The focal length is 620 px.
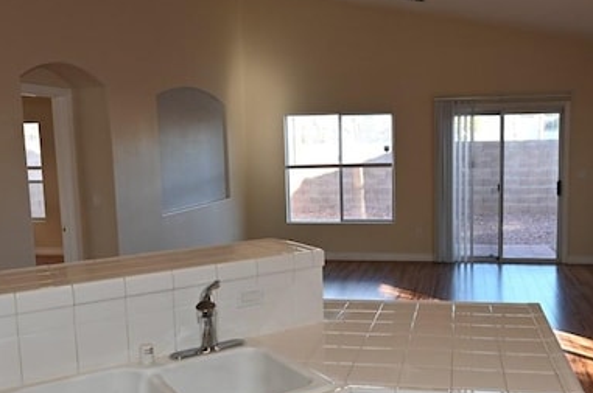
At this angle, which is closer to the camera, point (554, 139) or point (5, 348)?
point (5, 348)

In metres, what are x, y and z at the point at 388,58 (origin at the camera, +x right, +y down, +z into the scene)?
(1.19, -1.77, 7.93)

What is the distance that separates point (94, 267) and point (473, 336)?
47.9 inches

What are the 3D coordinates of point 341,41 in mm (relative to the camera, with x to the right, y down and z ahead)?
(597, -2002, 8063)

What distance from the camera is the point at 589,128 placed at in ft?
24.1

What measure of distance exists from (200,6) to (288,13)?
1.53m

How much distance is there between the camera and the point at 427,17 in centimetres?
774

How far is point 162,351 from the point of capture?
188 cm

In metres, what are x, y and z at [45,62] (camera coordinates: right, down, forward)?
(-1.77, -0.95, 4.68)

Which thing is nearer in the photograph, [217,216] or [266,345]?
[266,345]

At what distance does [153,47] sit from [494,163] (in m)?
4.23

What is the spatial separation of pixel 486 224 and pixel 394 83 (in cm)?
217

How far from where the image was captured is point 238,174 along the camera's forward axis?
828 centimetres

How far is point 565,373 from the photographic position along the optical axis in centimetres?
159

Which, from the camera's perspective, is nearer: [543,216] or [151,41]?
[151,41]

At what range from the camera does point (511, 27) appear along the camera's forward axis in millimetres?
7393

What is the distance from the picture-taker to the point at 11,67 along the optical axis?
435 centimetres

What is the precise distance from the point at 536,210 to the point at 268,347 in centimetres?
653

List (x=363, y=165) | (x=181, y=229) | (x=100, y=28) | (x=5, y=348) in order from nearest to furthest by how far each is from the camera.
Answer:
(x=5, y=348), (x=100, y=28), (x=181, y=229), (x=363, y=165)

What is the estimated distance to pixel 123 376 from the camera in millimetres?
1787

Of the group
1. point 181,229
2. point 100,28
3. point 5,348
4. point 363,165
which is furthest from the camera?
point 363,165

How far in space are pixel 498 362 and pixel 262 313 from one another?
77cm

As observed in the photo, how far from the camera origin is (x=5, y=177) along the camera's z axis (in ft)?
13.9
